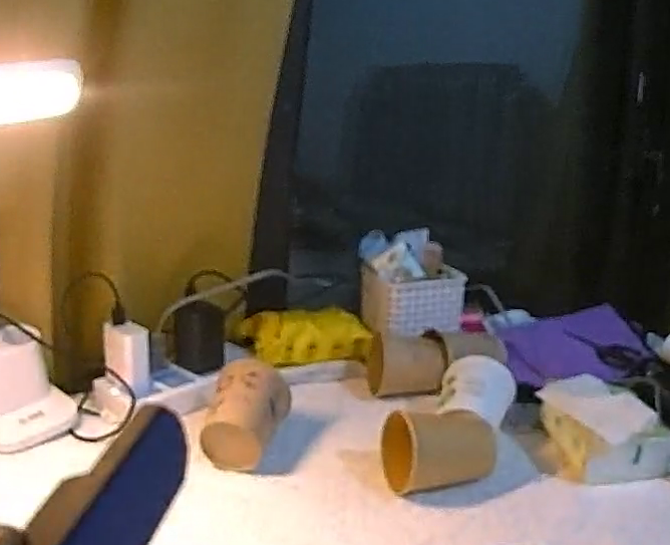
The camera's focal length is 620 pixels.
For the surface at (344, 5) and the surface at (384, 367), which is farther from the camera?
the surface at (344, 5)
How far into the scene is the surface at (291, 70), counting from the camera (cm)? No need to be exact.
~69 cm
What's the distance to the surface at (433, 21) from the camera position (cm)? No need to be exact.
~85 cm
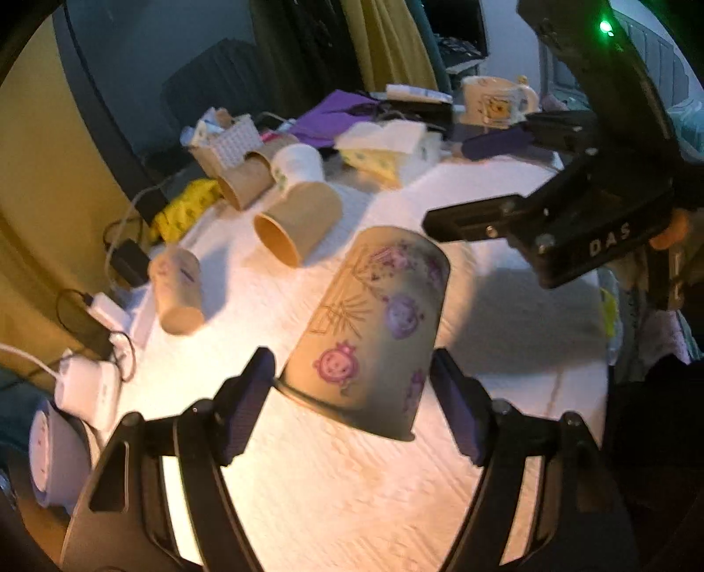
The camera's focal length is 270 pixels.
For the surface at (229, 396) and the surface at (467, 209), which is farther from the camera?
the surface at (467, 209)
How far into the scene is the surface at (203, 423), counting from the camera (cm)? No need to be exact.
~6 cm
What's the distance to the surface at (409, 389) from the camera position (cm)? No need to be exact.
~9 cm
